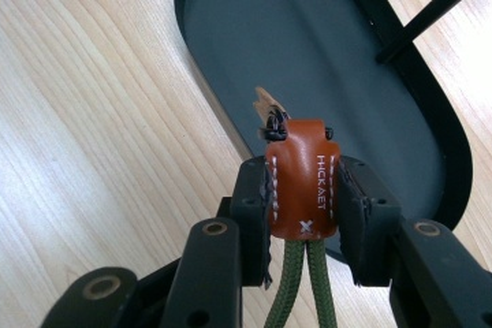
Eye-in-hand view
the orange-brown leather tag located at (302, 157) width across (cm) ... 2.0
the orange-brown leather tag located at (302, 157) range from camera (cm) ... 9.5
